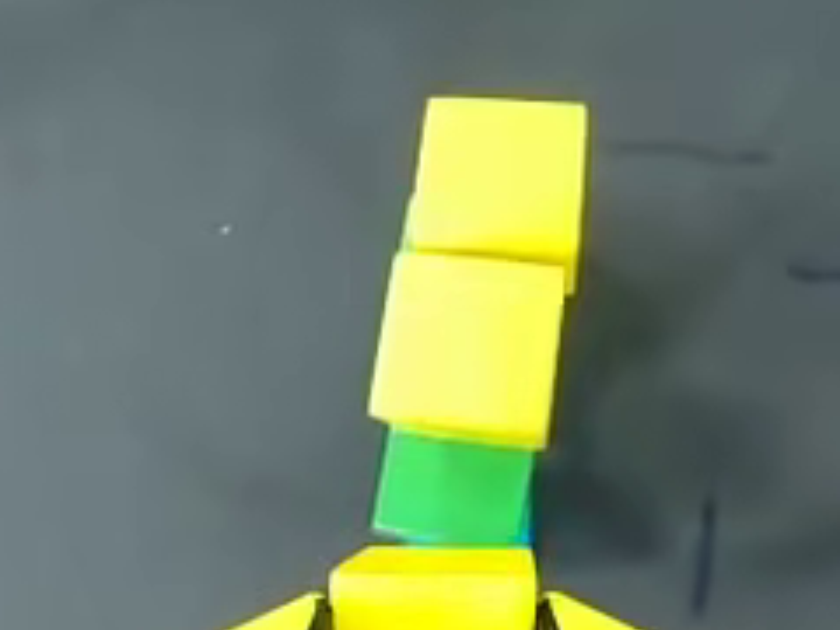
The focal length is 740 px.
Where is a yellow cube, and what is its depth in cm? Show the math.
Pixel: (474, 327)
Edge pixels: (456, 440), (478, 259)
Apparent span = sqrt((478 - 456)^2 + (440 - 259)^2) = 182 px
Actual span ≈ 3.1 cm
Depth = focal length * actual span / apparent span = 740 * 3.1 / 182 = 12.6 cm
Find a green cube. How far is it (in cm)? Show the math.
Pixel: (449, 491)
Edge pixels: (379, 481), (528, 506)
Apparent span = sqrt((528 - 379)^2 + (506 - 481)^2) = 151 px
Actual span ≈ 3.1 cm
Depth = focal length * actual span / apparent span = 740 * 3.1 / 151 = 15.2 cm
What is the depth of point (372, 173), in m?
0.232
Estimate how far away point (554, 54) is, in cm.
23.2
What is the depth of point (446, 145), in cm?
13.3
